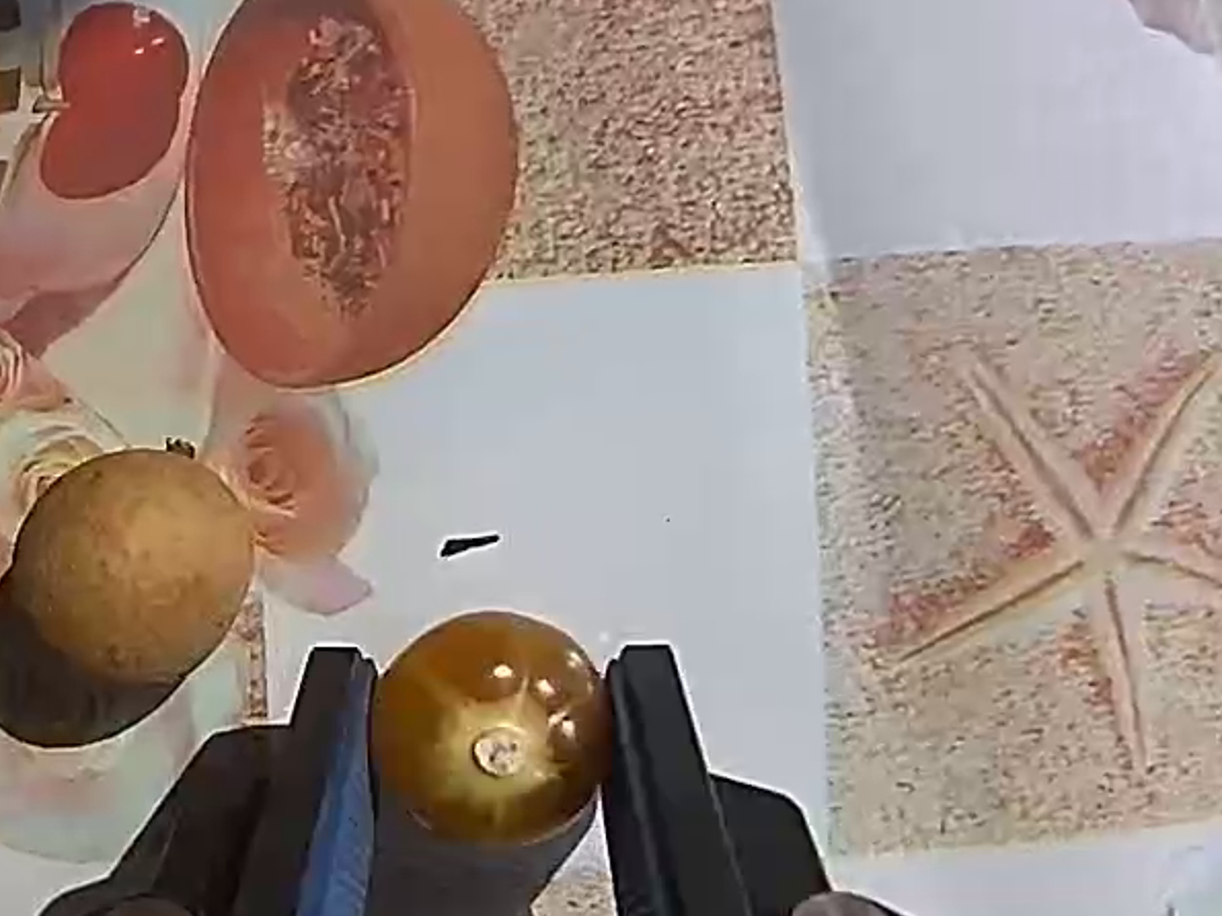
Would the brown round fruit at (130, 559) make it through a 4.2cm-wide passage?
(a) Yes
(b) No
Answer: a
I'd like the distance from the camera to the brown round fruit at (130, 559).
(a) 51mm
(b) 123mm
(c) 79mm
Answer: b
